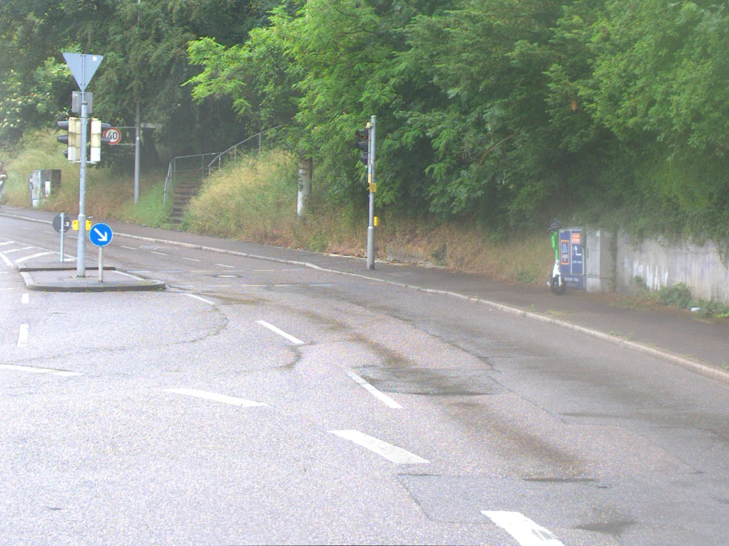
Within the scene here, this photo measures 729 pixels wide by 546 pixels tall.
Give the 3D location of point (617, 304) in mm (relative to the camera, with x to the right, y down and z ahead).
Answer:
(3993, 493, 24727)

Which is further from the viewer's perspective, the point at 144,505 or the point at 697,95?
the point at 697,95

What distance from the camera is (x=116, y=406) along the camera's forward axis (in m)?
13.0

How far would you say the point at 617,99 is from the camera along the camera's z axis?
2257 centimetres

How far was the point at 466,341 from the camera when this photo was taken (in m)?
19.5

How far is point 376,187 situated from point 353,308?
14.5 metres

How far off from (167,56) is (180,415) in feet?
128

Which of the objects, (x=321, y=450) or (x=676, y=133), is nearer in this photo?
(x=321, y=450)

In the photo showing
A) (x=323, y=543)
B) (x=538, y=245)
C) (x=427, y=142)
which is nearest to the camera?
(x=323, y=543)

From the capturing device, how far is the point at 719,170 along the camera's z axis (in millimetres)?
22283

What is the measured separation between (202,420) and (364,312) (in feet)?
37.3

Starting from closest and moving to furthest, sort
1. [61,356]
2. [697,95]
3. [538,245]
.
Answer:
1. [61,356]
2. [697,95]
3. [538,245]

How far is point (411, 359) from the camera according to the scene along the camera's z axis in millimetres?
16737

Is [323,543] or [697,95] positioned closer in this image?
[323,543]

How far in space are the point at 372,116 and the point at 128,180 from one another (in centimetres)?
2112

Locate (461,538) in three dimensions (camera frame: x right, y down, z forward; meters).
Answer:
(0.49, 1.32, 7.83)

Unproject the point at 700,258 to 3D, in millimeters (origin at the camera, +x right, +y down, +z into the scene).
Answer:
(5093, -216, 23780)

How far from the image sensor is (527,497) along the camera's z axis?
924cm

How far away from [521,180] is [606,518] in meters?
23.6

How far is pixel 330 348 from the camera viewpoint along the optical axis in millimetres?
17941

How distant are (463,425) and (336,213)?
97.9 ft

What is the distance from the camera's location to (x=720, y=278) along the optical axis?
2310cm

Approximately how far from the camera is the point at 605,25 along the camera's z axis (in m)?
24.3
